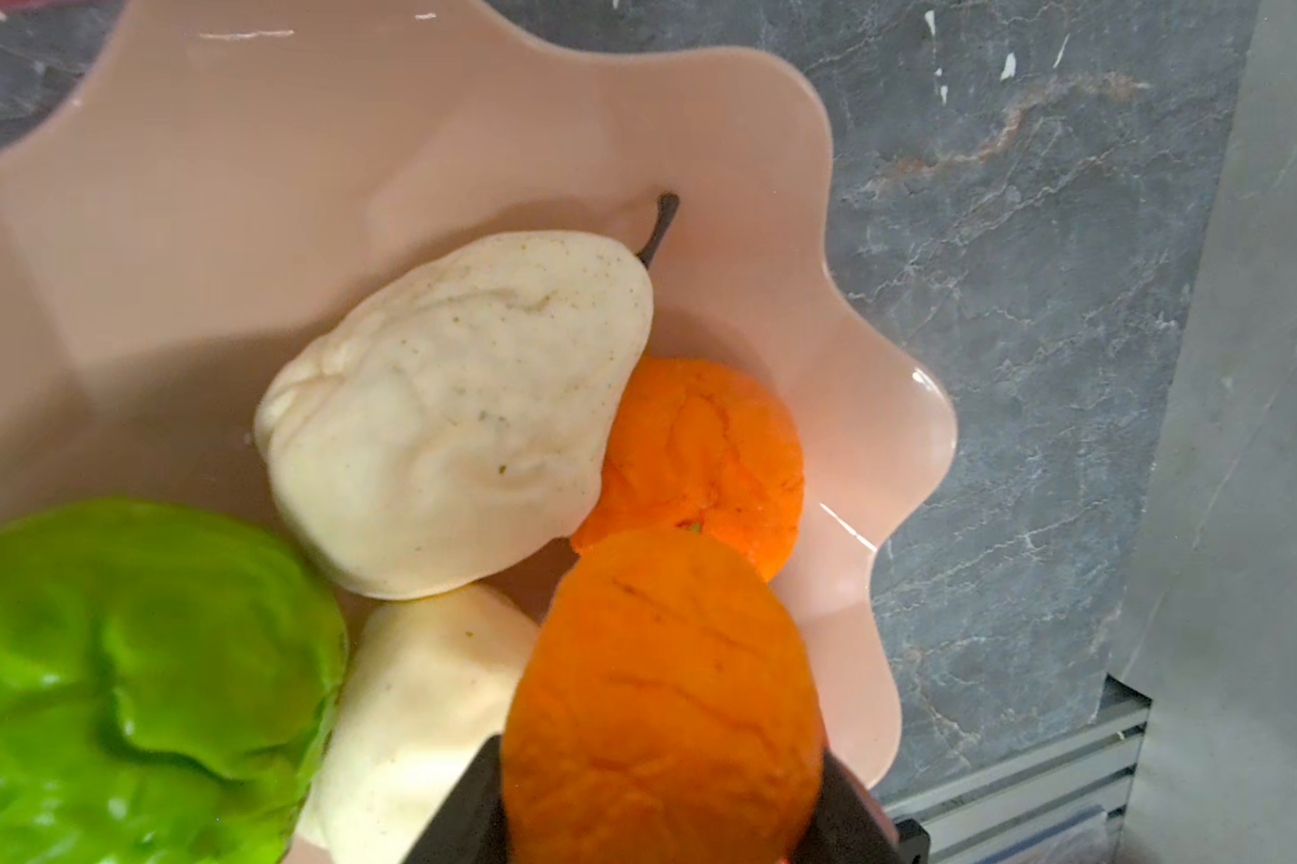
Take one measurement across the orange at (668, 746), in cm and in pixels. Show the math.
Real size ≈ 4.2 cm
Opposite edges: (519, 686), (813, 805)
Size in pixels = sqrt((813 - 519)^2 + (805 - 686)^2) = 317 px
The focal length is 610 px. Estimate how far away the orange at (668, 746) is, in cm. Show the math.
Distance = focal length * real size / size in pixels = 610 * 4.2 / 317 = 8.1 cm
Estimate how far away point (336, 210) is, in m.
0.129
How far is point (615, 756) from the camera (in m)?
0.077
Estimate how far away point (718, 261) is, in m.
0.168
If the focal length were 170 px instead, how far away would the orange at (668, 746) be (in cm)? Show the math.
Distance = focal length * real size / size in pixels = 170 * 4.2 / 317 = 2.3 cm
